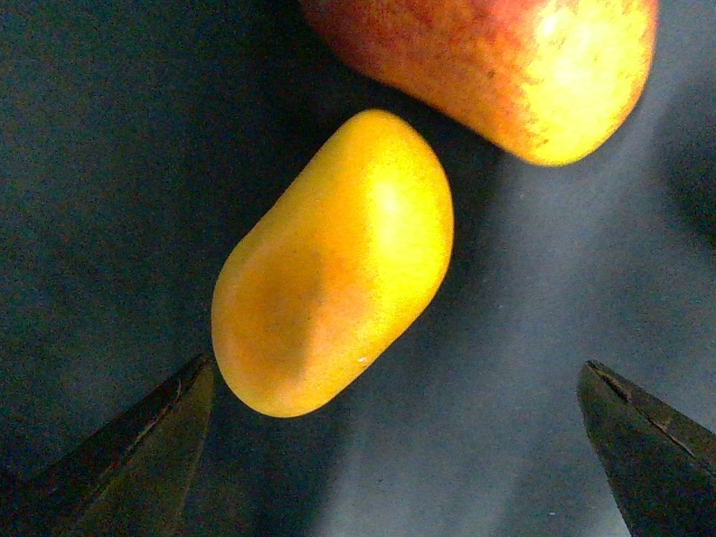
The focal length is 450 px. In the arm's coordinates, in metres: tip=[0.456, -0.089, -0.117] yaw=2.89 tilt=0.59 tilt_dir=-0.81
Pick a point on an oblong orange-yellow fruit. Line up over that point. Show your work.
Oblong orange-yellow fruit: pixel (333, 273)
Going straight down, the gripper lands at: (483, 292)
Offset right in the image ≈ -0.031 m
Offset up in the image ≈ 0.015 m
Image right, in the arm's axes = (cos(yaw), sin(yaw)) = (cos(2.89), sin(2.89)) = (-0.969, 0.249)
Image up, in the arm's axes = (-sin(yaw), cos(yaw)) = (-0.249, -0.969)
Move = offset right × image right + offset up × image up = -0.031 × (-0.969, 0.249) + 0.015 × (-0.249, -0.969) = (0.026, -0.022) m
New position = tip + move = (0.456, -0.089) + (0.026, -0.022) = (0.482, -0.111) m
Length of the move = √(0.026² + (-0.022)²) = 0.034 m
Already lined up (within 0.02 m)? 0.034 ≥ 0.02, so no
